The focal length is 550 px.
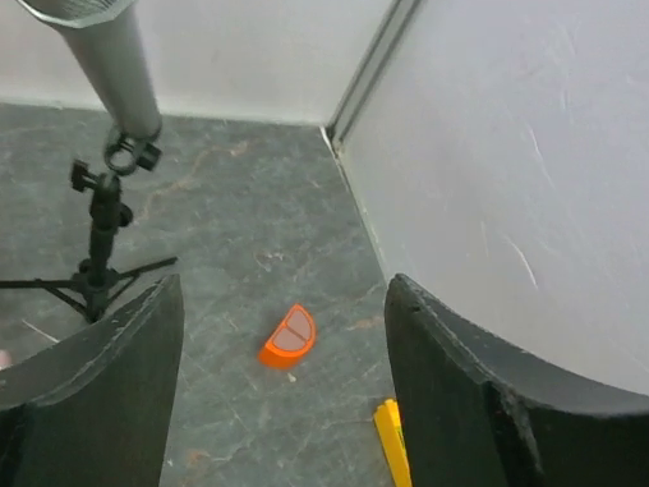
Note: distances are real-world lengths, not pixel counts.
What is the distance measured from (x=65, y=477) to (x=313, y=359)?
1.724 ft

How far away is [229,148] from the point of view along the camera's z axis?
2.368ft

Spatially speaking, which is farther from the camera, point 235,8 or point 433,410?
point 235,8

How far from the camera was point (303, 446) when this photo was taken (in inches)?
20.80

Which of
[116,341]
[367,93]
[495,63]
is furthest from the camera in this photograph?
[367,93]

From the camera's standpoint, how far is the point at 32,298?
0.509 m

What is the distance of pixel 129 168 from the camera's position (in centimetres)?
37.5

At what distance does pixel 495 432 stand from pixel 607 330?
449mm

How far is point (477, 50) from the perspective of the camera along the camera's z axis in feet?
1.949

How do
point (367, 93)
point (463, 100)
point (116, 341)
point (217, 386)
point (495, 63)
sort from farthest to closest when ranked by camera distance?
point (367, 93)
point (463, 100)
point (495, 63)
point (217, 386)
point (116, 341)

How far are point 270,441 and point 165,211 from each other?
10.96 inches

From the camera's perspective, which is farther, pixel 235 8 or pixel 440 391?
pixel 235 8

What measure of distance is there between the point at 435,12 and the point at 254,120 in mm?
279

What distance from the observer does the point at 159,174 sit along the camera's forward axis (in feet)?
2.141

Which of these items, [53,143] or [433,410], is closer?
[433,410]

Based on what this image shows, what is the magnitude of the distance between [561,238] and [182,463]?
15.32 inches

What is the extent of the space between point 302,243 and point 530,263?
262mm

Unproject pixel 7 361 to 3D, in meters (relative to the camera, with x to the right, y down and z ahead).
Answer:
(-0.278, 0.103, 0.469)

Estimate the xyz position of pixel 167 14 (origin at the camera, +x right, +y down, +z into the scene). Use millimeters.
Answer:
(-185, -269, 629)

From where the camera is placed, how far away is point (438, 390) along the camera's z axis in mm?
100

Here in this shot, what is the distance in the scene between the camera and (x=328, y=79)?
2.552 ft

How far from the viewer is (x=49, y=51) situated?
62.0 centimetres

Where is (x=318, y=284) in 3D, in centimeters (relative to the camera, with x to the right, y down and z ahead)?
(-0.8, 4.7, 64.6)
